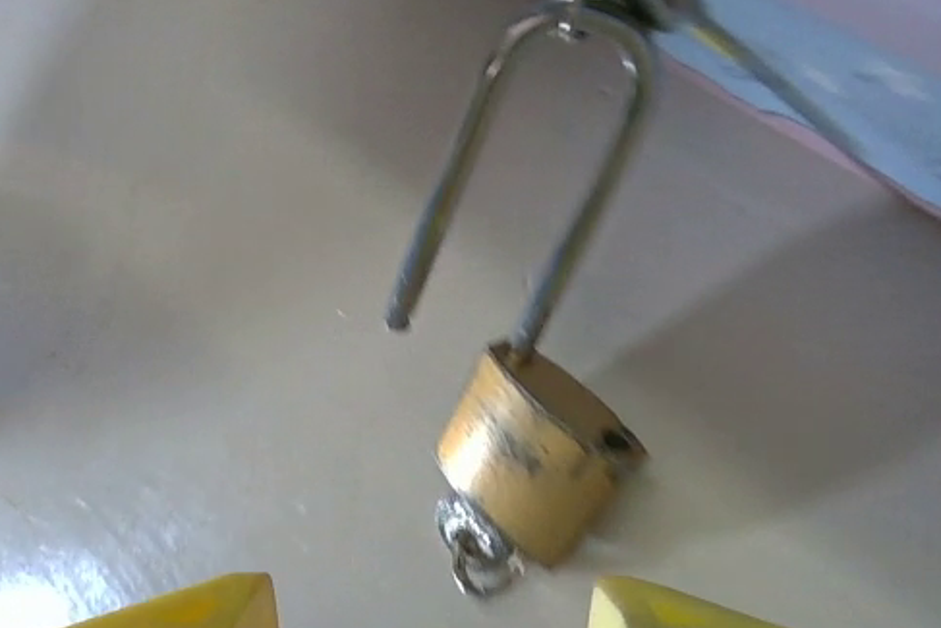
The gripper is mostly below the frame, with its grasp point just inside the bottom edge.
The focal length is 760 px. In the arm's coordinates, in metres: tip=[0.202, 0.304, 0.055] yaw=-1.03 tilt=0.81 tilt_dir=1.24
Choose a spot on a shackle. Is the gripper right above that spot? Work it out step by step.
Shackle: pixel (567, 16)
Spot straight below the gripper: (547, 573)
Error right in the picture ≈ 0.019 m
Error up in the picture ≈ 0.071 m
Picture right, in the arm's axes = (cos(yaw), sin(yaw)) = (cos(-1.03), sin(-1.03)) = (0.515, -0.857)
Picture up, in the arm's axes = (-sin(yaw), cos(yaw)) = (0.857, 0.515)
Move = error right * picture right + error up * picture up = 0.019 * (0.515, -0.857) + 0.071 * (0.857, 0.515) = (0.071, 0.020) m
New position = tip + move = (0.202, 0.304) + (0.071, 0.020) = (0.273, 0.324) m
Distance to move = sqrt(0.071^2 + 0.020^2) = 0.074 m
Lined up (within 0.02 m)? 0.074 >= 0.02, so no
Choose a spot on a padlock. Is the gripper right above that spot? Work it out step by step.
Padlock: pixel (536, 455)
Spot straight below the gripper: (547, 573)
Error right in the picture ≈ 0.002 m
Error up in the picture ≈ 0.019 m
Picture right, in the arm's axes = (cos(yaw), sin(yaw)) = (cos(-1.03), sin(-1.03)) = (0.515, -0.857)
Picture up, in the arm's axes = (-sin(yaw), cos(yaw)) = (0.857, 0.515)
Move = error right * picture right + error up * picture up = 0.002 * (0.515, -0.857) + 0.019 * (0.857, 0.515) = (0.017, 0.008) m
New position = tip + move = (0.202, 0.304) + (0.017, 0.008) = (0.219, 0.312) m
Distance to move = sqrt(0.017^2 + 0.008^2) = 0.019 m
Lined up (within 0.02 m)? 0.019 < 0.02, so yes
